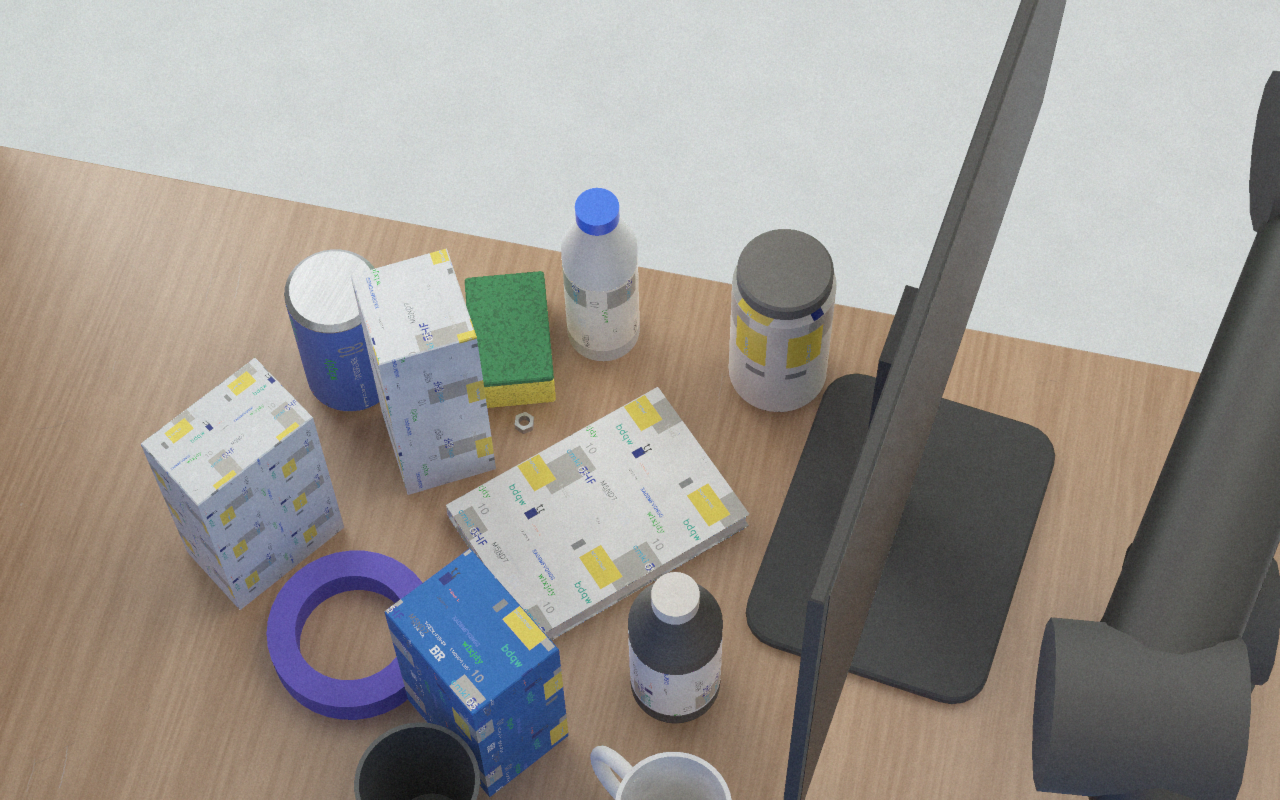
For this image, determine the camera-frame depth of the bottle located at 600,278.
1.63 metres

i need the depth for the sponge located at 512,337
1.70 metres

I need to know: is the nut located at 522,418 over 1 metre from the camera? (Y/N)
Y

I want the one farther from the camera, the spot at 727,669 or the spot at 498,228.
the spot at 498,228

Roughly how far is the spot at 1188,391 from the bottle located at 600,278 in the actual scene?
0.44 metres

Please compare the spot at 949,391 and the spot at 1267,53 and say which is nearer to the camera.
the spot at 949,391

